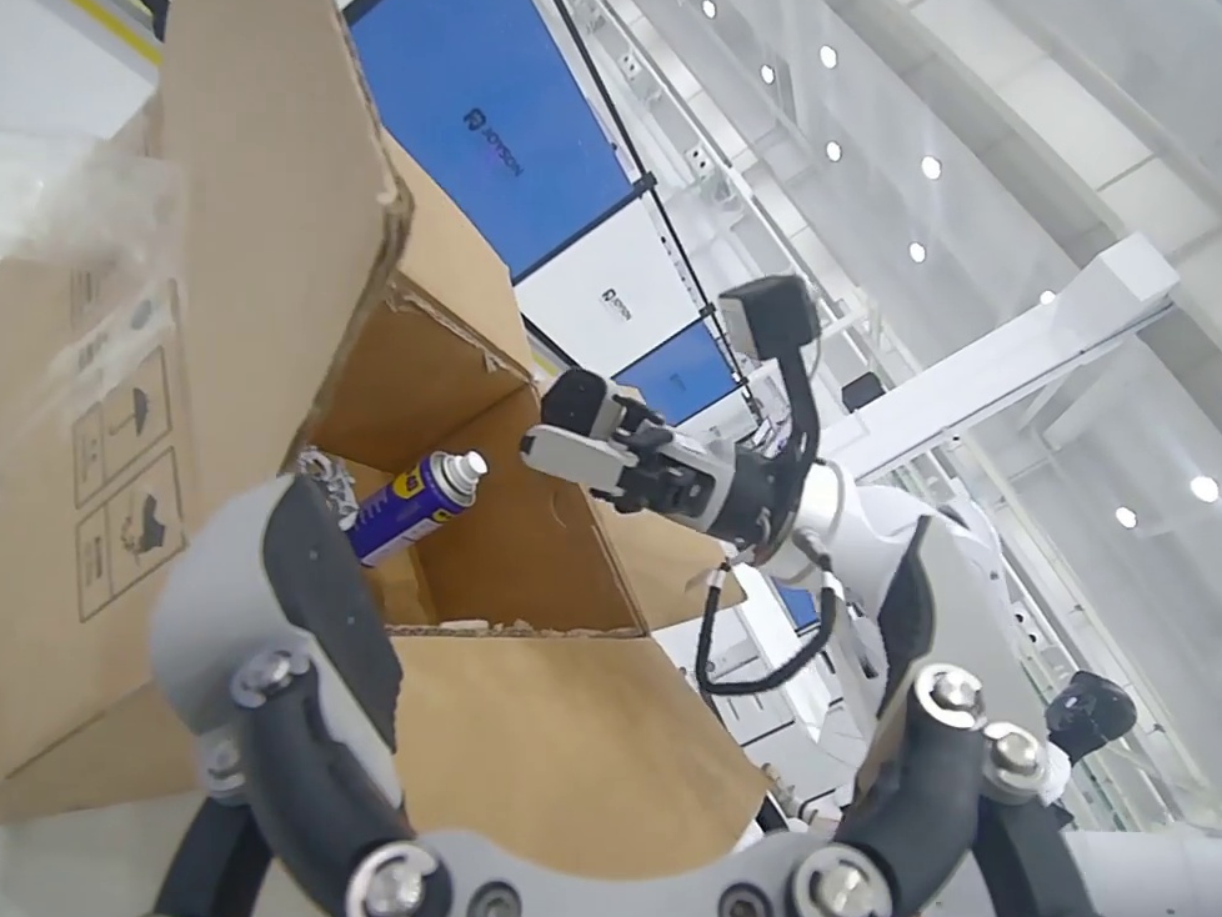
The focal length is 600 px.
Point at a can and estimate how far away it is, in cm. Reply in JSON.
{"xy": [419, 501], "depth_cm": 39.8}
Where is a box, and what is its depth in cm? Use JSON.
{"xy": [119, 485], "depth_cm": 17.1}
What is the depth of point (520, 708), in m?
0.22
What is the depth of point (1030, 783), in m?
0.08
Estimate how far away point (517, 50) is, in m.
2.28
